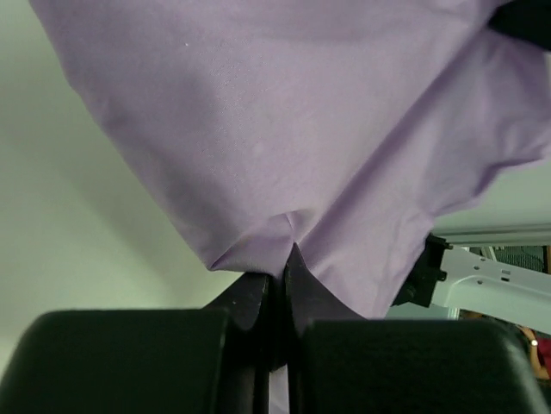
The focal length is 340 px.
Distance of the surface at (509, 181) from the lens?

That's 64.6 centimetres.

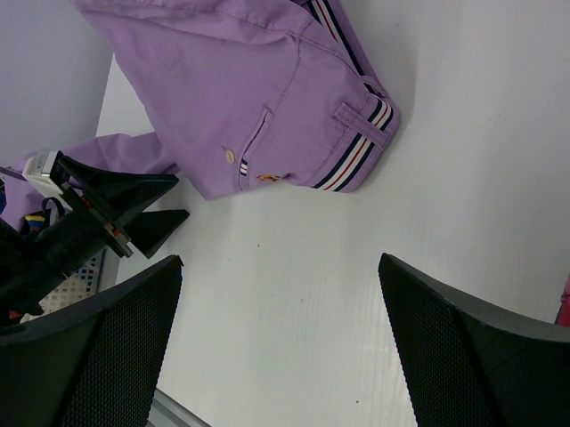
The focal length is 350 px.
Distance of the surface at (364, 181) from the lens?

That's 31.2 centimetres.

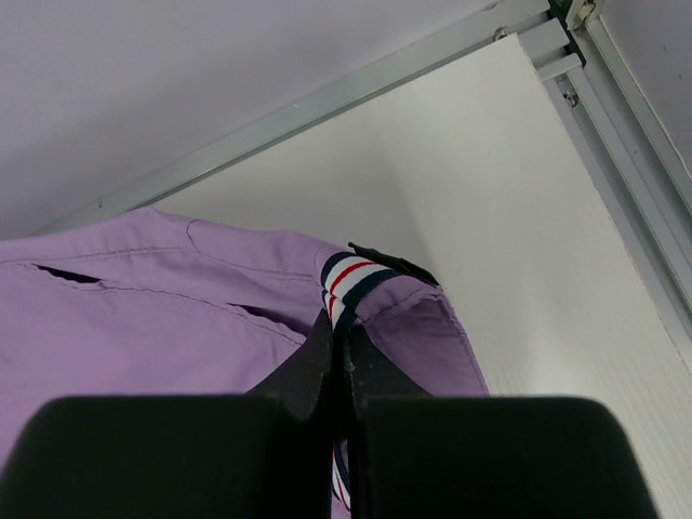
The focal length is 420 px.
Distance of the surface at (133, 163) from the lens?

That's 33.2 centimetres.

